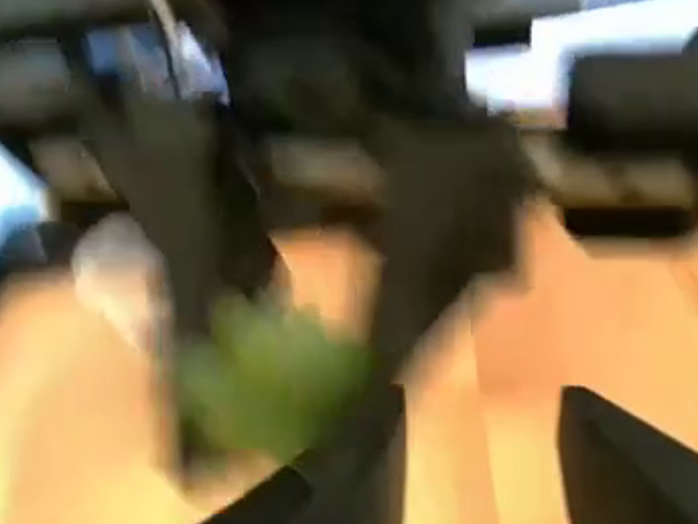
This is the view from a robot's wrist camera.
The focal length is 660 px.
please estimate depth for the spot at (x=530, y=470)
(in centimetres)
Maybe 33.2cm.
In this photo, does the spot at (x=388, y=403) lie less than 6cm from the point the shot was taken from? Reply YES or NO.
NO.
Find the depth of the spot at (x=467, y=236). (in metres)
Looks like 0.150m.
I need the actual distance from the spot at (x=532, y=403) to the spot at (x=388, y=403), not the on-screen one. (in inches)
They're about 11.6in apart.
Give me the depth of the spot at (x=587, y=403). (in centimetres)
Around 9.2cm.
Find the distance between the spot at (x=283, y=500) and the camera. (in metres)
About 0.067m from the camera.
